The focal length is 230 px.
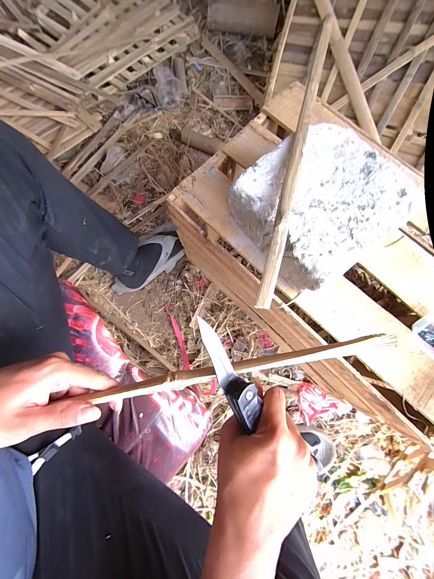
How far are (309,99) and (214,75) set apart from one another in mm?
768

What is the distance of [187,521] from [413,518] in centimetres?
68.8

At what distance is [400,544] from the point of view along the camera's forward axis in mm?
593

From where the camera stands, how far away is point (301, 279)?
32.1 centimetres

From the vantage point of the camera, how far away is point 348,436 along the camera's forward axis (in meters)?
0.64

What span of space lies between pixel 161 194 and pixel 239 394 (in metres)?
0.72

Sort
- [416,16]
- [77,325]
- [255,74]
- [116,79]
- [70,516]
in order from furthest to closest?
[255,74] → [116,79] → [416,16] → [77,325] → [70,516]

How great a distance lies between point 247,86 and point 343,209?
2.822 ft

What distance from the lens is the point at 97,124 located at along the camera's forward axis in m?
0.71

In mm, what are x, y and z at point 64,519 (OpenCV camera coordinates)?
(-173, 261, 263)

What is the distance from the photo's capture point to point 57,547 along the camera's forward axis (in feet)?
0.82

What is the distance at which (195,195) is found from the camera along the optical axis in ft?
1.34

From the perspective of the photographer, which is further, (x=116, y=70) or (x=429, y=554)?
(x=116, y=70)

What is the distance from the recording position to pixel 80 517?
0.876 ft

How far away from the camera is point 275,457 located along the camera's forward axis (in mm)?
196

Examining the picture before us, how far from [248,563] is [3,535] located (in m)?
0.22

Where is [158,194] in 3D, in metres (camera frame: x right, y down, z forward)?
(-0.195, -0.317, 0.771)

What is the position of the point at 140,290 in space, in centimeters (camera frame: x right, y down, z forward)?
(-24.0, 0.3, 72.0)

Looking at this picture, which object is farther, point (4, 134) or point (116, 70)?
point (116, 70)

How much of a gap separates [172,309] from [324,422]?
53.8 centimetres

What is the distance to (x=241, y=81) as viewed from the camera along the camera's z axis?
2.829 feet

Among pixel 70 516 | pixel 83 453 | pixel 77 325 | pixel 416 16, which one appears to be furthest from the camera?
pixel 416 16
